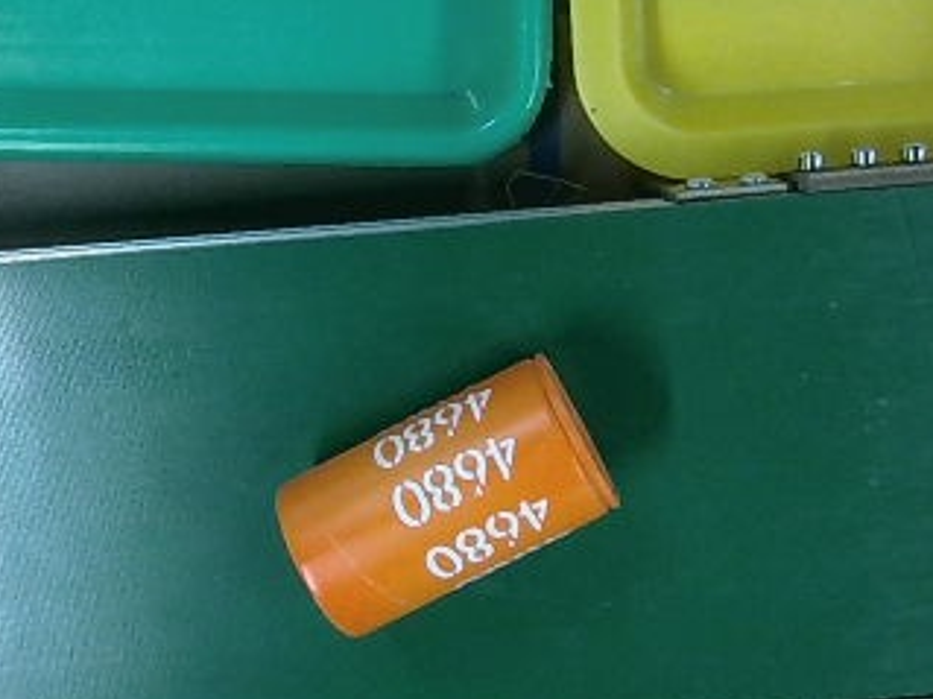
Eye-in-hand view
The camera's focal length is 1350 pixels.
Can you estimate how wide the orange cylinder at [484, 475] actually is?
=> Around 0.045 m, I'd say.
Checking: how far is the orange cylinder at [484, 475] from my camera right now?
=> 0.346 m, roughly.
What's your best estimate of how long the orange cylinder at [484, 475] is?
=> Roughly 0.083 m at its longest.
